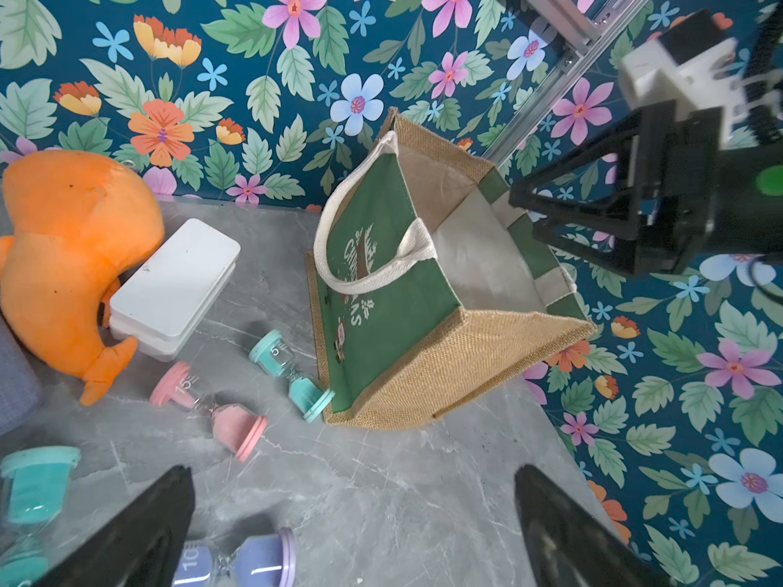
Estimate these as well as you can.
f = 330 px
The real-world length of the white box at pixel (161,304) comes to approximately 13.8 centimeters.
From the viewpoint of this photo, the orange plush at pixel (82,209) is 28.9 centimeters away.
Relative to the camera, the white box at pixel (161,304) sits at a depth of 31.4 centimeters.
